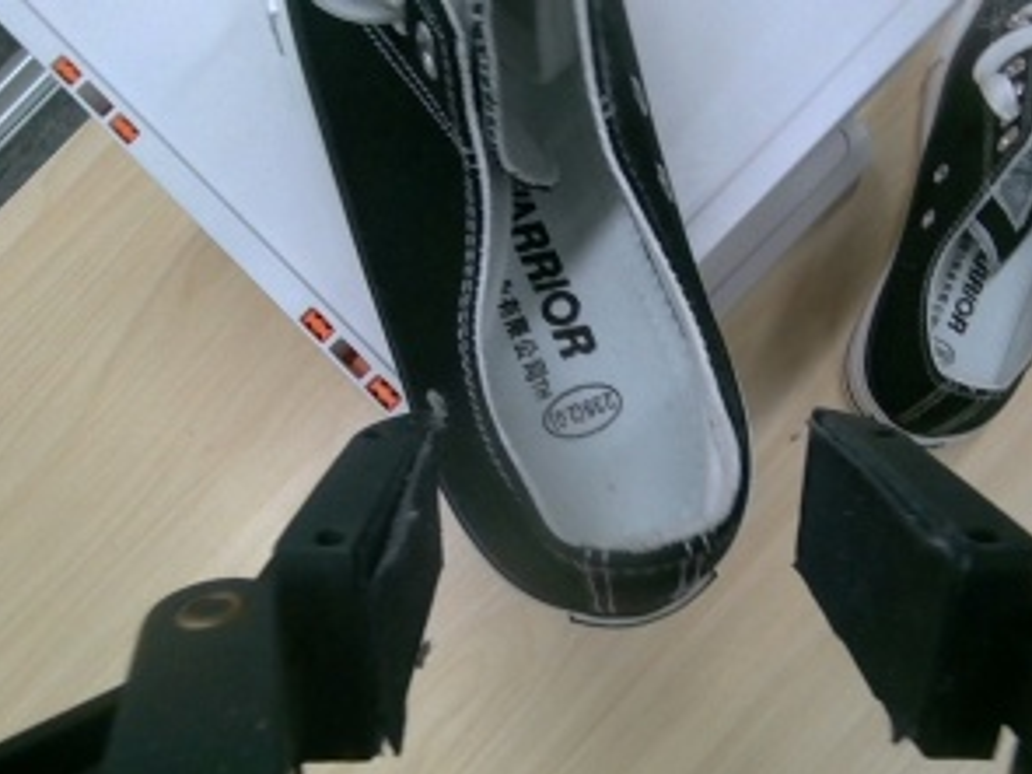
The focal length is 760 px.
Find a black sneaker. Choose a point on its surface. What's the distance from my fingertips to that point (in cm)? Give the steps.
Where the fingertips would meet: at (614, 471), depth ≈ 11.4 cm
Black sneaker: at (481, 103), depth ≈ 14.7 cm
Forward = object depth − fingertip depth = 14.7 − 11.4 = 3.3 cm
Right of the fingertips ≈ -2.3 cm
Down from the fingertips ≈ -6.9 cm
Distance = √(forward² + right² + down²) = √(3.3² + (-2.3)² + (-6.9)²) = 8.0 cm
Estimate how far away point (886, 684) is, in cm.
8.3
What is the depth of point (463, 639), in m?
0.359
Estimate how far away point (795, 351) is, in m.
0.361
